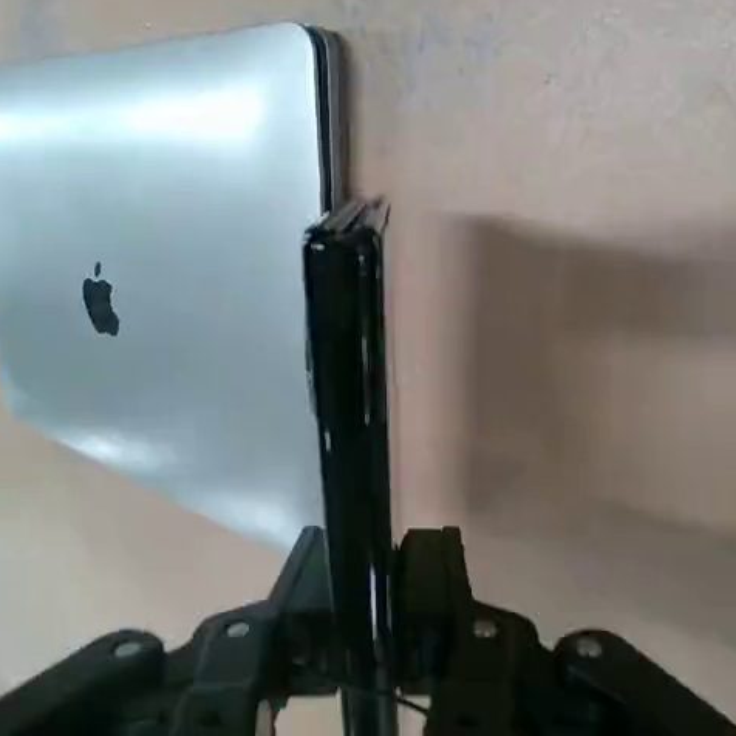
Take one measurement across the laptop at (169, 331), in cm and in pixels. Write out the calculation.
Physical size: about 20.9 cm
Endpoints: (129, 48), (196, 511)
Apparent size = sqrt((196 - 129)^2 + (511 - 48)^2) = 468 px
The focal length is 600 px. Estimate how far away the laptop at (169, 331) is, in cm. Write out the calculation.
Distance = focal length * physical size / apparent size = 600 * 20.9 / 468 = 26.8 cm
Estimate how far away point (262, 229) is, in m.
0.217
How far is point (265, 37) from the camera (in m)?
0.193
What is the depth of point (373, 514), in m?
0.103
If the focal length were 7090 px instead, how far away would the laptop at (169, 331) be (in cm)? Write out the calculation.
Distance = focal length * physical size / apparent size = 7090 * 20.9 / 468 = 316.6 cm
